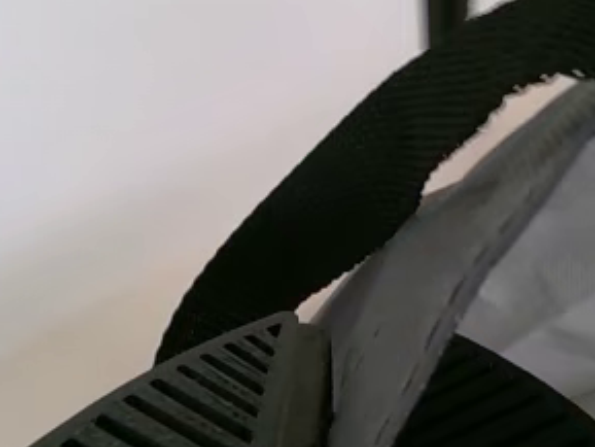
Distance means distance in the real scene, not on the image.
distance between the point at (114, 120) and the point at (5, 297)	0.150 m
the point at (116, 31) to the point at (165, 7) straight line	0.029 m
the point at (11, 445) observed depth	0.561 m
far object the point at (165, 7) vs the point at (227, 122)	the point at (227, 122)
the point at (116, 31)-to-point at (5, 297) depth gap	0.104 m
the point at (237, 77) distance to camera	0.503 m
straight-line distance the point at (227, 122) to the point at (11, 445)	0.263 m
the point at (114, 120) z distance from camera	0.484 m
